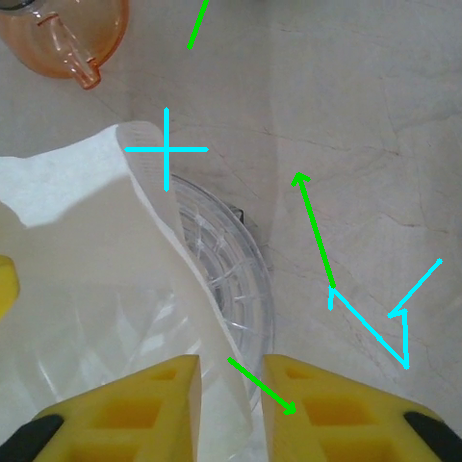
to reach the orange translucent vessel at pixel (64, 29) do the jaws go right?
No.
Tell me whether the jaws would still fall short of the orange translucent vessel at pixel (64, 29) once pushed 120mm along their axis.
Yes.
